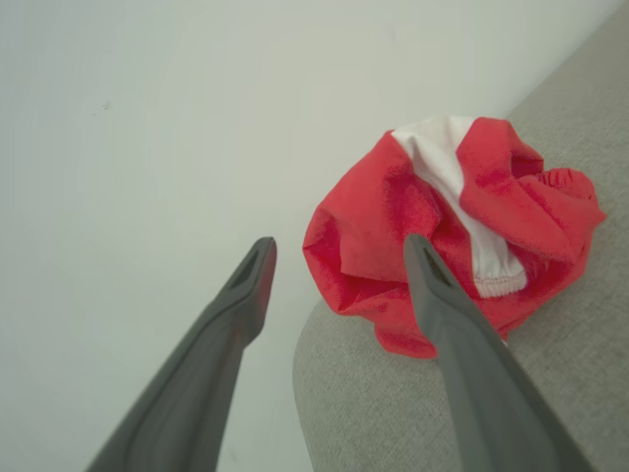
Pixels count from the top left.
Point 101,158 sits 29 centimetres from the camera.
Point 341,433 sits 17 centimetres from the camera.
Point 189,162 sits 31 centimetres from the camera.
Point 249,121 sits 31 centimetres from the camera.
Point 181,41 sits 26 centimetres from the camera.
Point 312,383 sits 20 centimetres from the camera.
